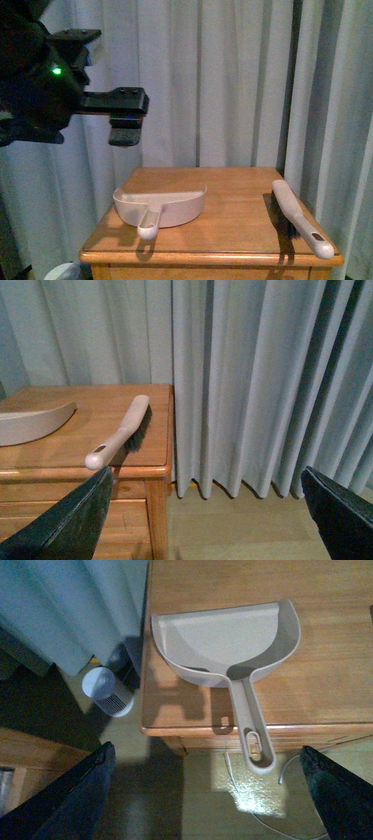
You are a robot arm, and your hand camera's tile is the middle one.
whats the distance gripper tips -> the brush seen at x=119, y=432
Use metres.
Distance from the fingertips to the brush seen at x=119, y=432: 0.311 m.

